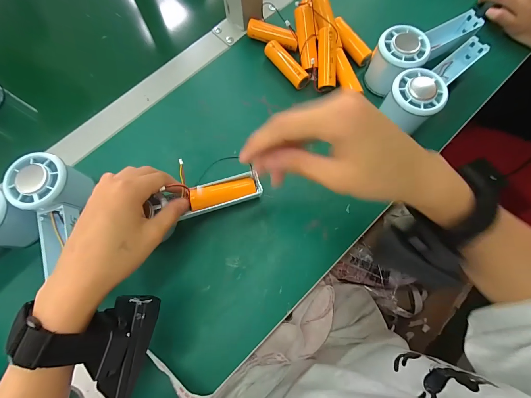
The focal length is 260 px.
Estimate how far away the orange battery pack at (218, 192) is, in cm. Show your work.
Opposite edges: (190, 200), (254, 183)
Physical span: about 7.0 cm
Apparent span = sqrt((254 - 190)^2 + (200 - 183)^2) = 66 px
Distance = focal length * physical span / apparent span = 260 * 7.0 / 66 = 27.6 cm
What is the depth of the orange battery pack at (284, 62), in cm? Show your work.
Opposite edges: (266, 43), (306, 85)
Physical span: about 7.5 cm
Apparent span = sqrt((306 - 266)^2 + (85 - 43)^2) = 58 px
Distance = focal length * physical span / apparent span = 260 * 7.5 / 58 = 33.6 cm
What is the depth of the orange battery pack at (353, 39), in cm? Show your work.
Opposite edges: (334, 19), (370, 58)
Physical span: about 7.1 cm
Apparent span = sqrt((370 - 334)^2 + (58 - 19)^2) = 53 px
Distance = focal length * physical span / apparent span = 260 * 7.1 / 53 = 34.8 cm
